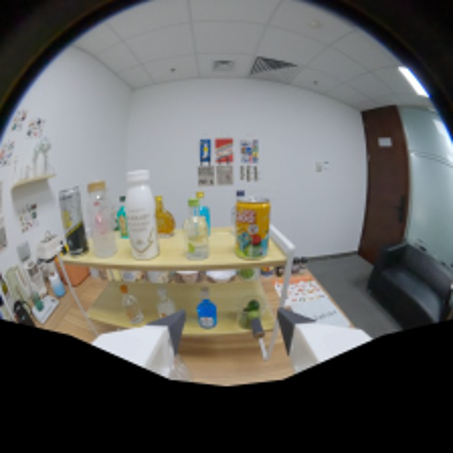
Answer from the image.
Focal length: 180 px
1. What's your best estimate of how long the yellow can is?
0.09 metres
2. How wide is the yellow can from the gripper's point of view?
0.05 metres
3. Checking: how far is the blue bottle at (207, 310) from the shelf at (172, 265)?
0.12 metres
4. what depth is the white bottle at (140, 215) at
0.26 metres
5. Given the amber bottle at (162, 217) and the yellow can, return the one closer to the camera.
the yellow can
